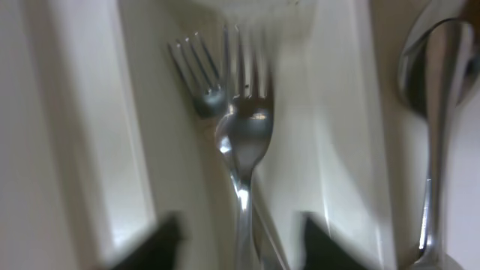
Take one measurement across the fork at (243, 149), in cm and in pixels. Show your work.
True span ≈ 3.0 cm
Endpoints: (217, 146), (265, 152)
Apparent span = √((265 - 217)² + (152 - 146)²) = 48 px
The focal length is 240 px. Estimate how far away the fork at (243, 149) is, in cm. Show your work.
Distance = focal length × true span / apparent span = 240 × 3.0 / 48 = 15.0 cm
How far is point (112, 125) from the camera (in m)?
0.160
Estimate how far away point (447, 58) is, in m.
0.128
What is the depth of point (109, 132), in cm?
16.1
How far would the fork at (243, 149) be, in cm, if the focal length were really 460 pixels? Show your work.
Distance = focal length × true span / apparent span = 460 × 3.0 / 48 = 28.8 cm
